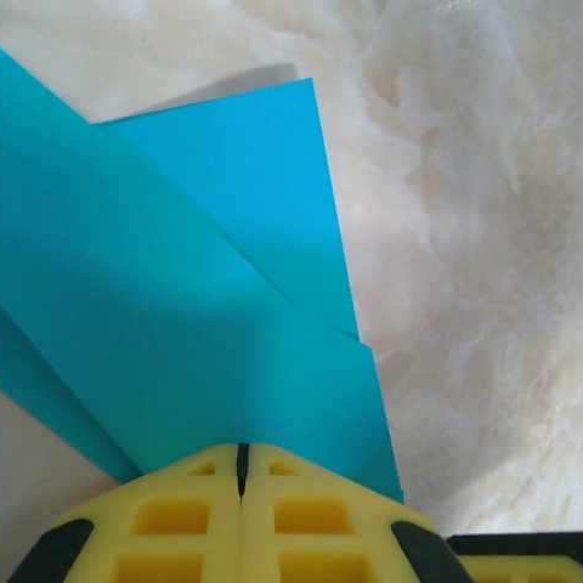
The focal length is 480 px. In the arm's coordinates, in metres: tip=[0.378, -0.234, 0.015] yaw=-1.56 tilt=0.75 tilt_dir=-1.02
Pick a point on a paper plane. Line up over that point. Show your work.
Paper plane: pixel (125, 293)
Where the gripper would land: (237, 467)
Error right in the picture ~ -0.023 m
Error up in the picture ~ 0.035 m
Picture right, in the arm's axes = (cos(yaw), sin(yaw)) = (cos(-1.56), sin(-1.56)) = (0.011, -1.000)
Picture up, in the arm's axes = (-sin(yaw), cos(yaw)) = (1.000, 0.011)
Move = error right * picture right + error up * picture up = -0.023 * (0.011, -1.000) + 0.035 * (1.000, 0.011) = (0.035, 0.023) m
Target = tip + move = (0.378, -0.234) + (0.035, 0.023) = (0.413, -0.211) m
Length of the move = sqrt(0.035**2 + 0.023**2) = 0.042 m
Already lined up (within 0.02 m)? 0.042 >= 0.02, so no
